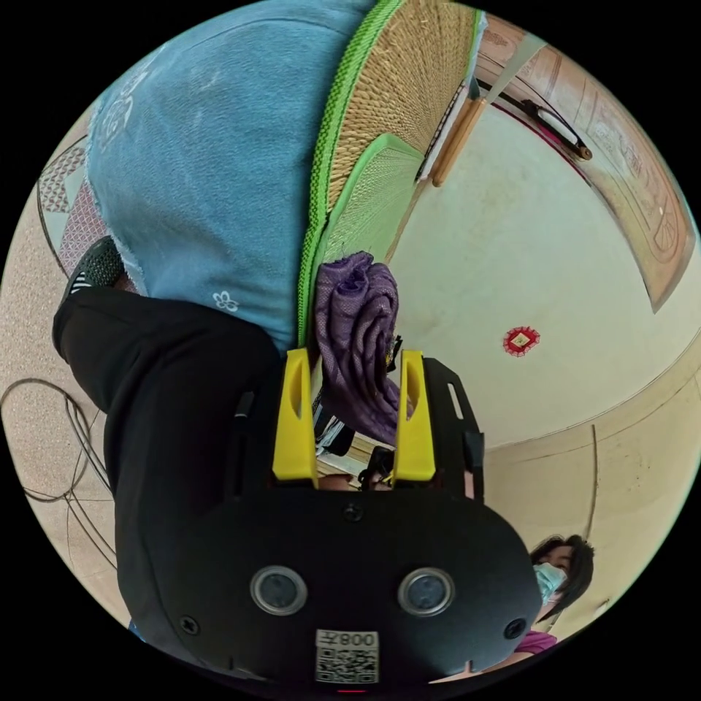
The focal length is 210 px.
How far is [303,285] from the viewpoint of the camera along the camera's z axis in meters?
0.243

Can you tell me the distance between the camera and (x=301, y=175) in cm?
13.7

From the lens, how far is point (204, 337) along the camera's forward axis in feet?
0.868
